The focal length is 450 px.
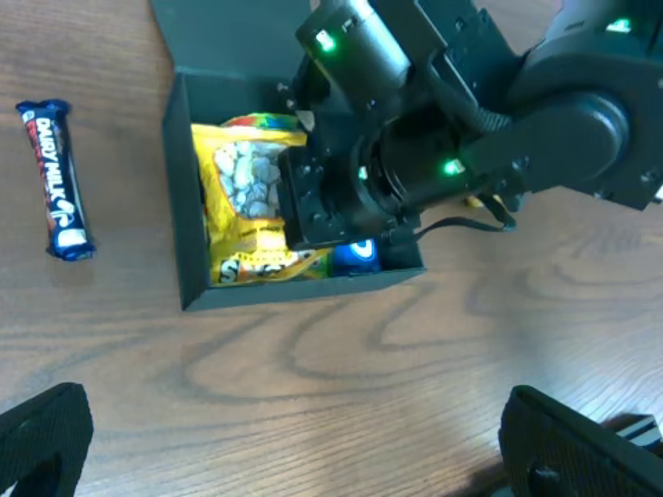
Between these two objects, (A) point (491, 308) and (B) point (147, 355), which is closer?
(B) point (147, 355)

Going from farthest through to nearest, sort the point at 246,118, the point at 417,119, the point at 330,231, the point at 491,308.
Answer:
1. the point at 491,308
2. the point at 246,118
3. the point at 330,231
4. the point at 417,119

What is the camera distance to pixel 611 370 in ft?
1.982

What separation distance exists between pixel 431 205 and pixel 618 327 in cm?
52.6

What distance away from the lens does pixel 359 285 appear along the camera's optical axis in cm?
41.2

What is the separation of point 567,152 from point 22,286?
35.4 cm

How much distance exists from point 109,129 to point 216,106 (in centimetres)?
9.7

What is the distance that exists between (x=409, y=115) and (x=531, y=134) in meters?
0.073

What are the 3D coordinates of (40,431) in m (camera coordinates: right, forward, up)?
(-0.051, 0.074, -0.032)

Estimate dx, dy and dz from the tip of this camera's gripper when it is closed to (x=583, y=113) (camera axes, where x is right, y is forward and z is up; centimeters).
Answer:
(9.6, 6.8, 8.1)

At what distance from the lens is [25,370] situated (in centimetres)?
30.0

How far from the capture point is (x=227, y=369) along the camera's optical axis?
1.213 ft

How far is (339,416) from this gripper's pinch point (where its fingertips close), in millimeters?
333

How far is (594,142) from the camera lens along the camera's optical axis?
166mm

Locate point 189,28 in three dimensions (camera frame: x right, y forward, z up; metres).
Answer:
(-0.143, 0.439, 0.222)

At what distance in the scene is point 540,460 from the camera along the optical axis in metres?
0.084

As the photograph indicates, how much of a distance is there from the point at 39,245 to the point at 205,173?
0.140m

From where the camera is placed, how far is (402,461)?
1.386 ft

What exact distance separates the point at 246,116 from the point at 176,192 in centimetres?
10.1

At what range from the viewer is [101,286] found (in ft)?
1.120

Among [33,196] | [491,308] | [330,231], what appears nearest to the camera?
[330,231]

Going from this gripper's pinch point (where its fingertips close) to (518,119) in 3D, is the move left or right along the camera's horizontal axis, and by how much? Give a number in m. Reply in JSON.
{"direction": "right", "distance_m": 0.081}

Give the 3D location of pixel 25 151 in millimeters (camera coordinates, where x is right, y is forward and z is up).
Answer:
(-250, 344, 80)

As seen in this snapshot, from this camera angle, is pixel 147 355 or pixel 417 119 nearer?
pixel 417 119

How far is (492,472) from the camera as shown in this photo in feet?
1.530

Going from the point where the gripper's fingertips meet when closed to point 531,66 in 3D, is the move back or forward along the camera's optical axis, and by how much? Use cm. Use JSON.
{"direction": "forward", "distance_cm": 8.2}

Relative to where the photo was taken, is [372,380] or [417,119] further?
[372,380]
